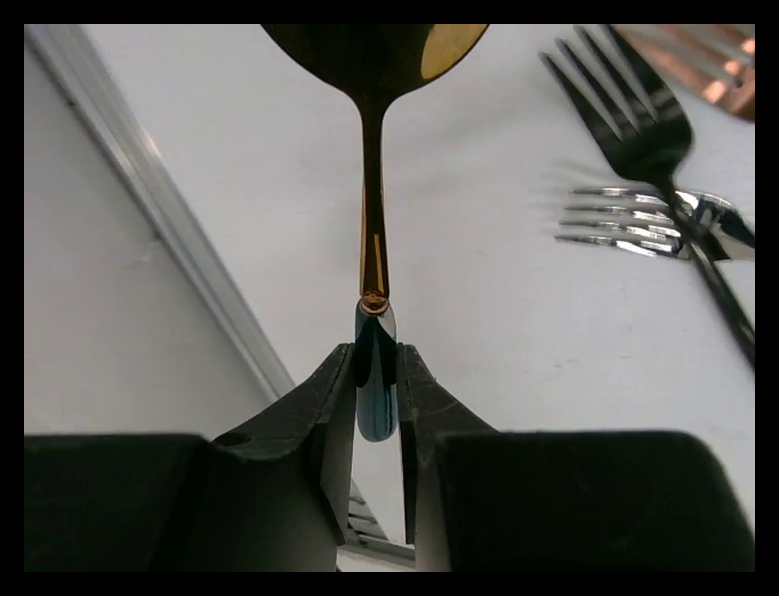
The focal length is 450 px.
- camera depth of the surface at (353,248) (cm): 24.6
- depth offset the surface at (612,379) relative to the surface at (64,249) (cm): -13.1
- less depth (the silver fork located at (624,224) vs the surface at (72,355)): silver fork located at (624,224)
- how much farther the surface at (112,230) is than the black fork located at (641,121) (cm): 22.5
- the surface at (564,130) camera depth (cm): 16.7
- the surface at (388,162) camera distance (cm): 20.8
